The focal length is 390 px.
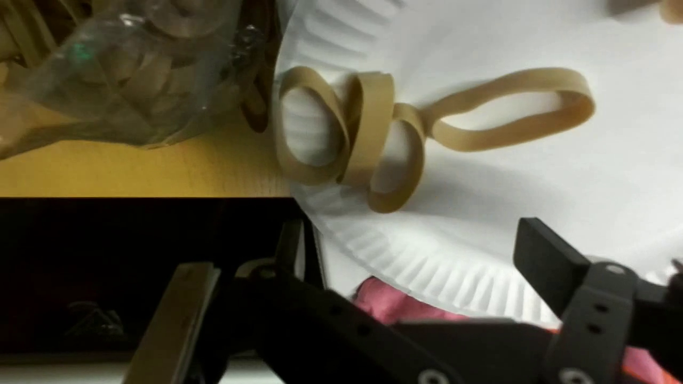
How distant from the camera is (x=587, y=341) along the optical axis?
80 millimetres

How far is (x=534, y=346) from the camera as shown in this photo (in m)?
0.089

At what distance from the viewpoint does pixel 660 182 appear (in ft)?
0.541

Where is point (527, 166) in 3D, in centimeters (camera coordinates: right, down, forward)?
(8.2, -1.1, 17.1)

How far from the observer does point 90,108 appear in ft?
0.377

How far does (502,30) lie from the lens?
13.3 cm

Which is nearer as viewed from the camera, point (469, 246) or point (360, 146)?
point (360, 146)

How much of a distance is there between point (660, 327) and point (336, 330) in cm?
9.7

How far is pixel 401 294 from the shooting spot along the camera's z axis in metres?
0.264

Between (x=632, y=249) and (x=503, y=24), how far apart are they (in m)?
0.133

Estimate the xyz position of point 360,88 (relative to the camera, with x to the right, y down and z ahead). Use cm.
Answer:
(0.7, -3.9, 14.7)

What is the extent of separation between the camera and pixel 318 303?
9.4 cm

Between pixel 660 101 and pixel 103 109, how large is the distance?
7.50 inches

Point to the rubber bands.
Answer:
(373, 128)

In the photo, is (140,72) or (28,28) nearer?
(140,72)

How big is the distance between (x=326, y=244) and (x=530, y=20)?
0.527 ft

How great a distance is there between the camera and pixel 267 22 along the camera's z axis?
0.189 metres
